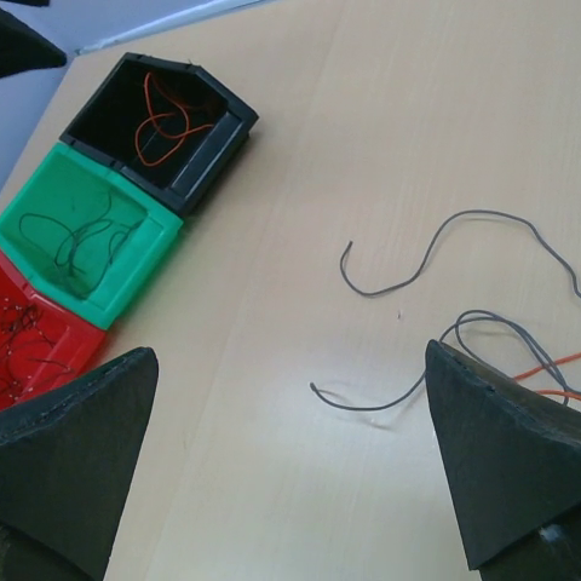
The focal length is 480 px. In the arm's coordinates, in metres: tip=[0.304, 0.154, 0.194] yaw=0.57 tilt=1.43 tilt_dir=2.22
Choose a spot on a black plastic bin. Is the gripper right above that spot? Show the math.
Black plastic bin: pixel (173, 156)
Spot straight below the gripper: (434, 458)
Offset right in the picture: about -0.230 m
Offset up in the picture: about 0.334 m
Picture right, in the arm's axes = (cos(yaw), sin(yaw)) = (cos(0.57), sin(0.57)) = (0.842, 0.540)
Picture up, in the arm's axes = (-sin(yaw), cos(yaw)) = (-0.540, 0.842)
Move = offset right * picture right + offset up * picture up = -0.230 * (0.842, 0.540) + 0.334 * (-0.540, 0.842) = (-0.374, 0.157) m
New position = tip + move = (0.304, 0.154) + (-0.374, 0.157) = (-0.070, 0.311) m
Distance to move = sqrt((-0.374)^2 + 0.157^2) = 0.406 m
Lined up (within 0.02 m)? 0.406 >= 0.02, so no
